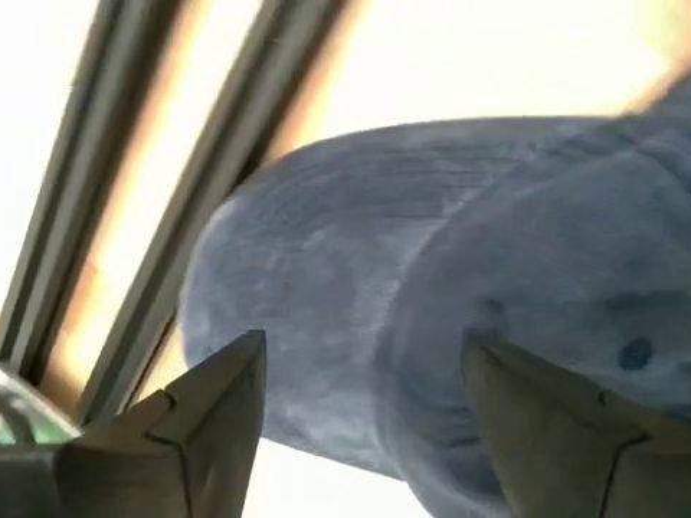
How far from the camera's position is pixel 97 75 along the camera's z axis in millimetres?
173

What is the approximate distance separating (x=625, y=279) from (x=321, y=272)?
0.296ft

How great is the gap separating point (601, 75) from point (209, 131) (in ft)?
0.423

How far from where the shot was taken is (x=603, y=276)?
5.26 inches

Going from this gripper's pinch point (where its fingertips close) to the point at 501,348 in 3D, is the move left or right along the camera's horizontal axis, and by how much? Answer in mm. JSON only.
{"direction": "right", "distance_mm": 27}

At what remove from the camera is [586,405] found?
0.070 meters

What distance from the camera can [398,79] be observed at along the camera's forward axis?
0.519 ft

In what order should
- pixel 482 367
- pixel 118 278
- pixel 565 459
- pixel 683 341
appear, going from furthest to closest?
pixel 118 278
pixel 683 341
pixel 482 367
pixel 565 459

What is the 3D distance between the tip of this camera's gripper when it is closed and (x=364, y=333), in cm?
5.0

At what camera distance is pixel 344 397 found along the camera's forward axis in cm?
16.4

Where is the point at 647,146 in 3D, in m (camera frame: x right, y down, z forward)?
(0.080, -0.030, 0.129)

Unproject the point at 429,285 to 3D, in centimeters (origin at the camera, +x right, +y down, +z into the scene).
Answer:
(2.6, 0.8, 14.8)

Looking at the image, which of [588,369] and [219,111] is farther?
[219,111]

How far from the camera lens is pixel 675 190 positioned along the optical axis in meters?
0.128

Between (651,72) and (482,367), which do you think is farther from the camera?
(651,72)

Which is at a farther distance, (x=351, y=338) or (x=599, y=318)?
(x=351, y=338)

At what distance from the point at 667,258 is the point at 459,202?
0.057 m

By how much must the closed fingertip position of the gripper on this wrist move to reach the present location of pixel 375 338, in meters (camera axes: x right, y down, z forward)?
(0.006, 0.007, 0.049)

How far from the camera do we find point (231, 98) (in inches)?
6.40

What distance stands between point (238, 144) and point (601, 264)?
0.403 ft

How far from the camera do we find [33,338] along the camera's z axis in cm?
22.3

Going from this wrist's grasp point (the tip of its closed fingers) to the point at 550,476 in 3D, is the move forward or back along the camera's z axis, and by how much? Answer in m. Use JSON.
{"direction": "back", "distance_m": 0.036}

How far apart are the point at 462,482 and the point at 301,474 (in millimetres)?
118

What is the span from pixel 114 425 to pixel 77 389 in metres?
0.202

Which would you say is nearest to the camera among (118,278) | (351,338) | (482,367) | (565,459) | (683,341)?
(565,459)

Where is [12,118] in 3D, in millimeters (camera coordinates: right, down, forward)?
(-151, -63, 201)

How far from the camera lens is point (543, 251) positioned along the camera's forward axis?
136 millimetres
